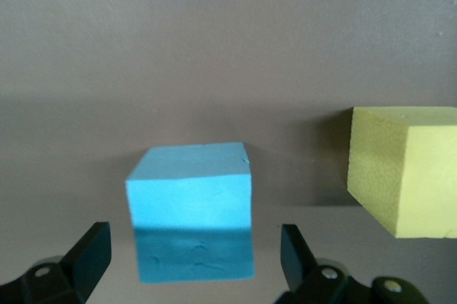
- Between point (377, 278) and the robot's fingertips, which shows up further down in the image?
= point (377, 278)
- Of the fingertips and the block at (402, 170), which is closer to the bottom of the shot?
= the fingertips
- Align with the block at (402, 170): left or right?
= right
